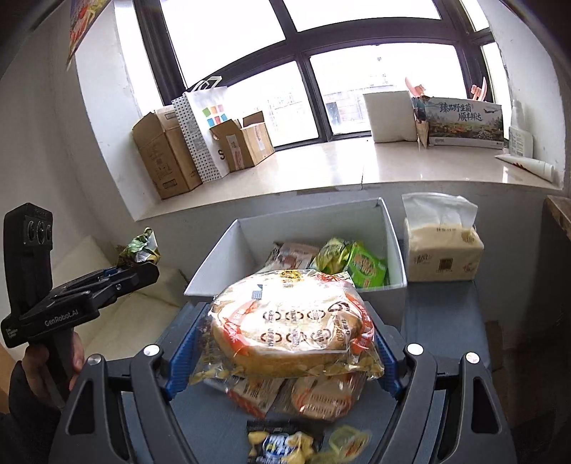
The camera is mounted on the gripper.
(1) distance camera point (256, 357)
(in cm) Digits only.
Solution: 8.5
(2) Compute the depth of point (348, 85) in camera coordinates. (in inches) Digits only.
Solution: 27.7
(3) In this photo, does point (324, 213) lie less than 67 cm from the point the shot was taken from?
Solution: yep
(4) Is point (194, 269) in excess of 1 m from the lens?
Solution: nope
